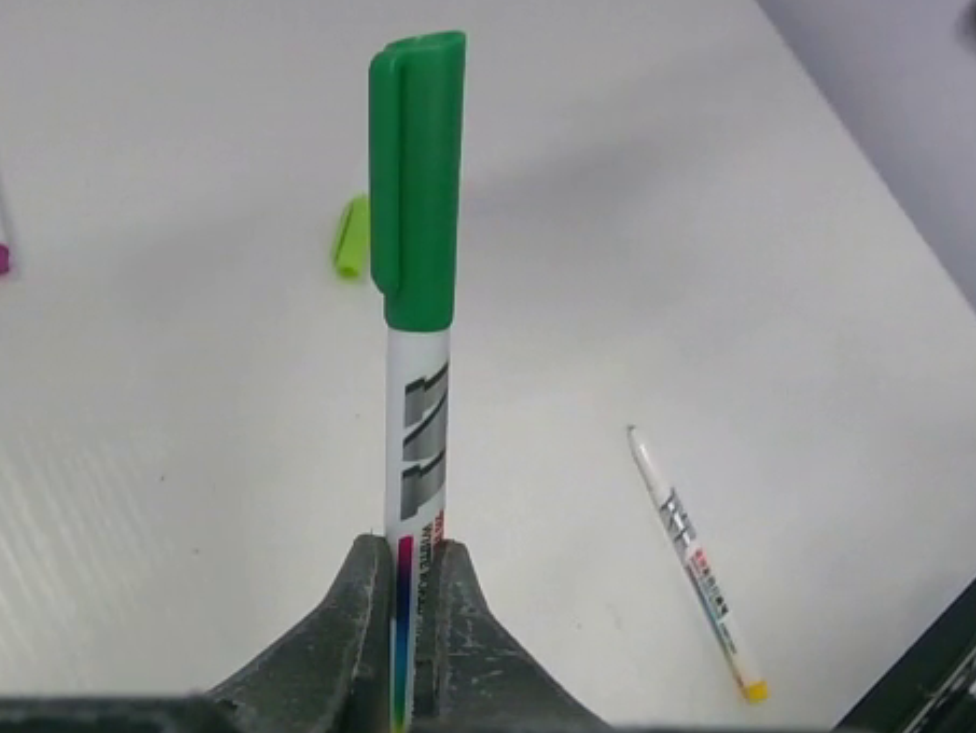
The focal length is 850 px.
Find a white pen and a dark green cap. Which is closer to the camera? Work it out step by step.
White pen: pixel (679, 527), depth ≈ 37.9 cm
Dark green cap: pixel (421, 70), depth ≈ 11.4 cm
Depths: 11.4 < 37.9
Closer to the camera: dark green cap
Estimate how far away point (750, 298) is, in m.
0.466
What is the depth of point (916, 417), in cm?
49.5
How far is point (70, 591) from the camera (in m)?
0.262
